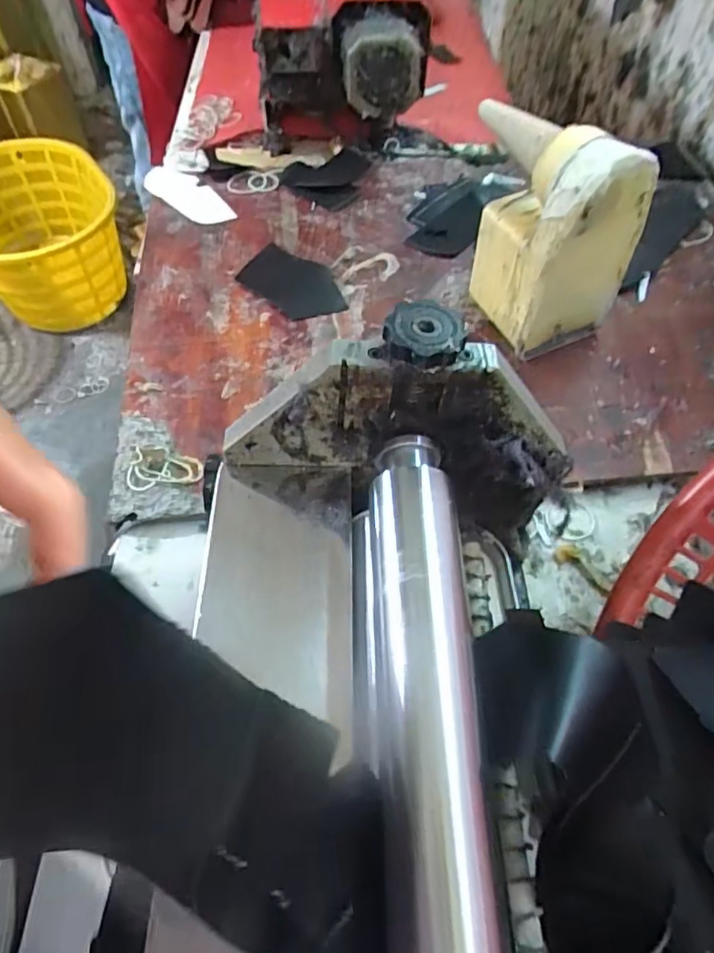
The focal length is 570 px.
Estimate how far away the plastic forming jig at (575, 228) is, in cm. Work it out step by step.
Endpoints: (520, 109), (520, 357)
Actual size: about 25.2 cm
Size in the image = 357 - 109 = 248 px
Depth = focal length * actual size / size in the image = 570 * 25.2 / 248 = 57.9 cm
